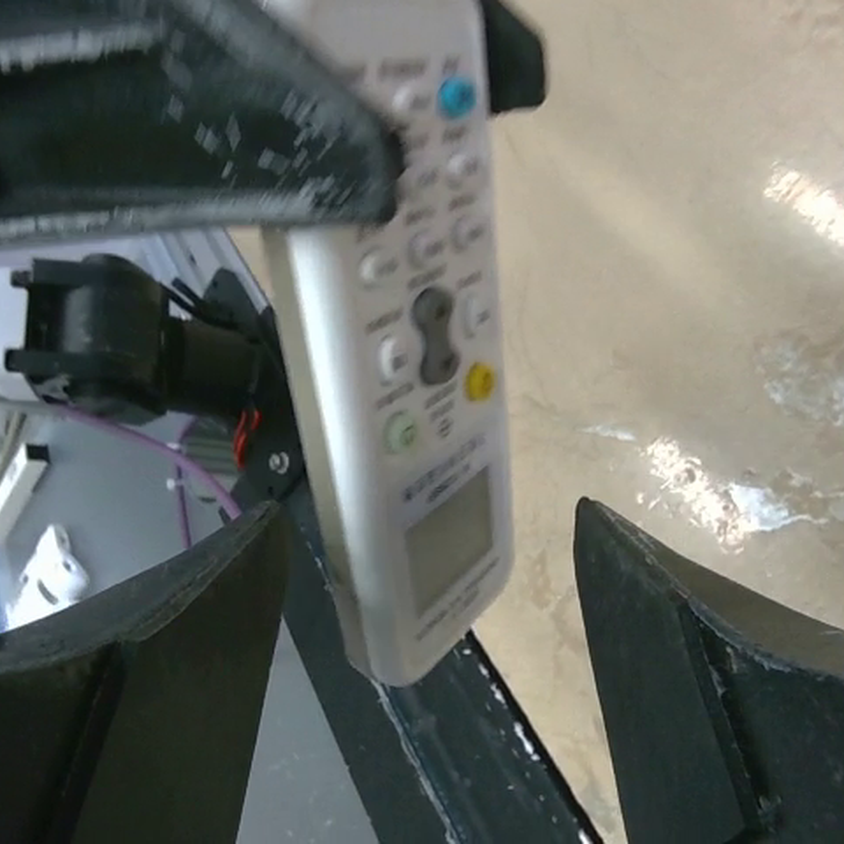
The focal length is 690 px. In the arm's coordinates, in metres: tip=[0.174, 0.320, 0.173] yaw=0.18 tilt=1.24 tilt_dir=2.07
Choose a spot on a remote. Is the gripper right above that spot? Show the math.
Remote: at (387, 308)
Going straight down, the gripper lands at: (718, 551)
Gap right in the image ≈ 0.029 m (measured in the arm's xy plane; from this camera angle, the point appears left of the landing spot)
Gap up in the image ≈ 0.026 m
Image right, in the arm's axes = (cos(yaw), sin(yaw)) = (cos(0.18), sin(0.18)) = (0.984, 0.179)
Image up, in the arm's axes = (-sin(yaw), cos(yaw)) = (-0.179, 0.984)
Move = gap right · image right + gap up · image up = 0.029 · (0.984, 0.179) + 0.026 · (-0.179, 0.984) = (0.024, 0.031) m
Target = tip + move = (0.174, 0.320) + (0.024, 0.031) = (0.198, 0.351) m
Length of the move = √(0.024² + 0.031²) = 0.039 m
Lined up (within 0.02 m)? 0.039 ≥ 0.02, so no
